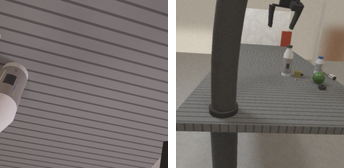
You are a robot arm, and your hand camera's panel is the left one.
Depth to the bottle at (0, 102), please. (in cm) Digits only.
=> 24.6
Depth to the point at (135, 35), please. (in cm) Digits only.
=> 33.4
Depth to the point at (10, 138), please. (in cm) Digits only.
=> 45.5
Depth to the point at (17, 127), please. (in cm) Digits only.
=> 43.6
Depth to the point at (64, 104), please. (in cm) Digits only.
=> 40.8
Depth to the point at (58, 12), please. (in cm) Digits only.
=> 30.1
